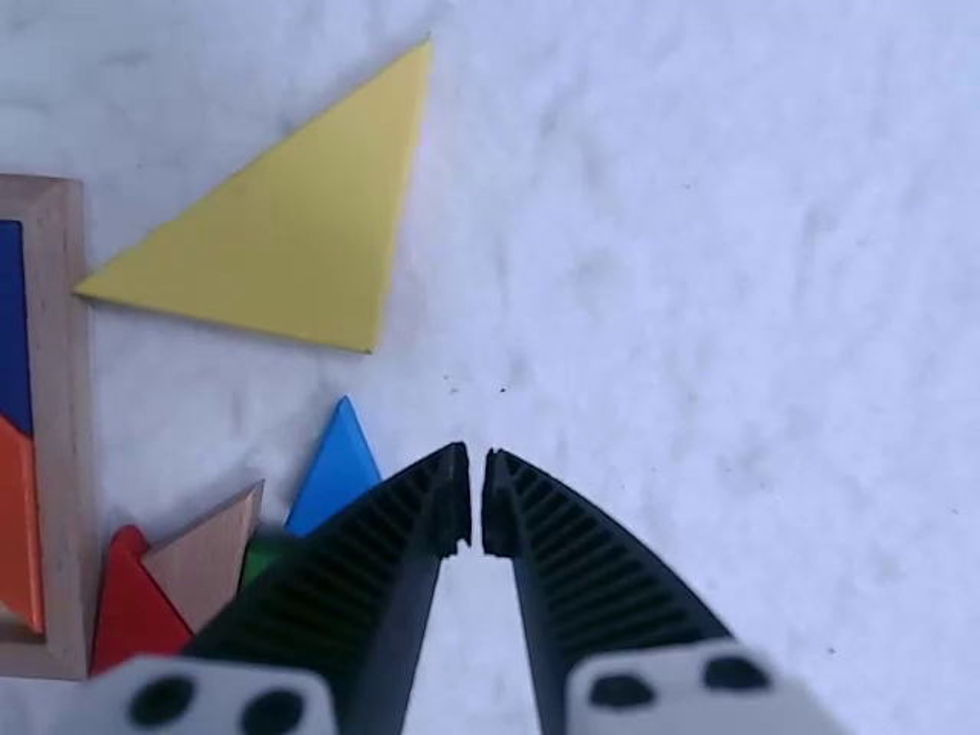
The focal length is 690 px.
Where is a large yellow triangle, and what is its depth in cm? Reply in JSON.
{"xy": [282, 244], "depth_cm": 15.5}
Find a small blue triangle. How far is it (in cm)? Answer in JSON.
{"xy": [346, 458], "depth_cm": 16.6}
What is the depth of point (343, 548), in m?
0.103
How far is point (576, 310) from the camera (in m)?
0.164
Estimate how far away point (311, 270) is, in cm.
15.6
